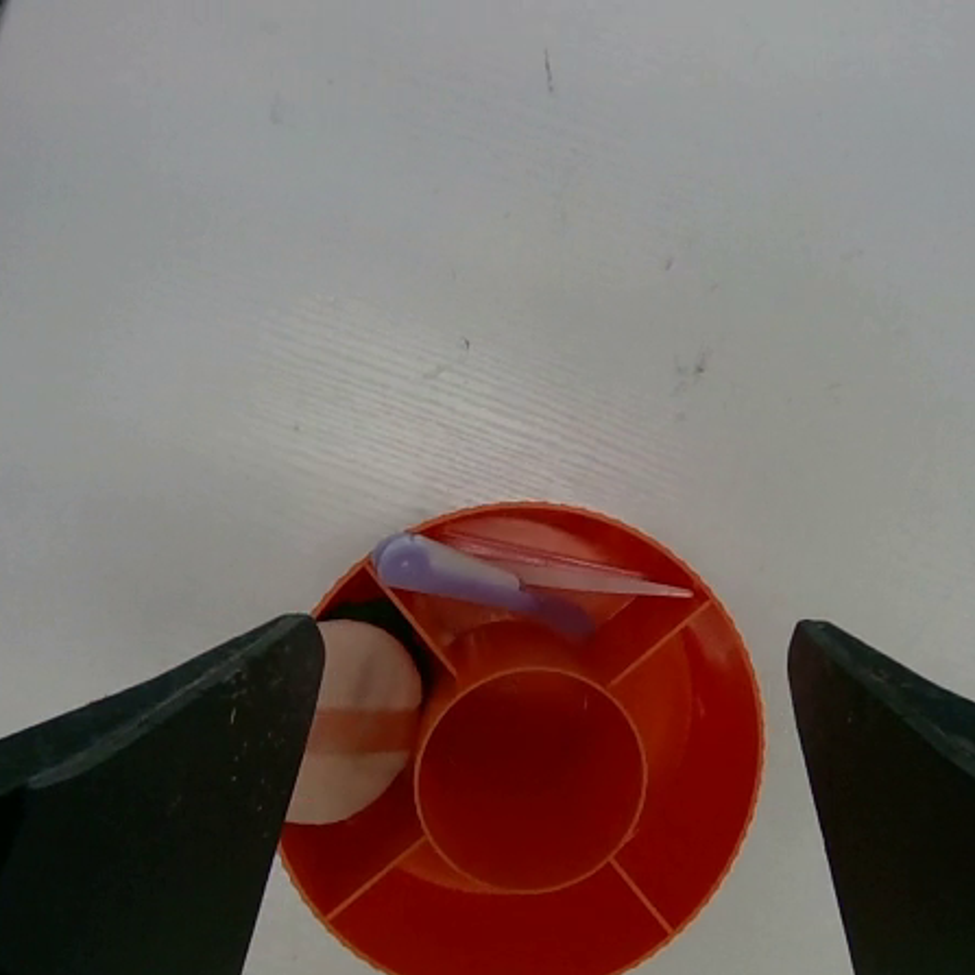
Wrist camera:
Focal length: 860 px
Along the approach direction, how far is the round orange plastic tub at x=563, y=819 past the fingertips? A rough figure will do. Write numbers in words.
Nine millimetres.

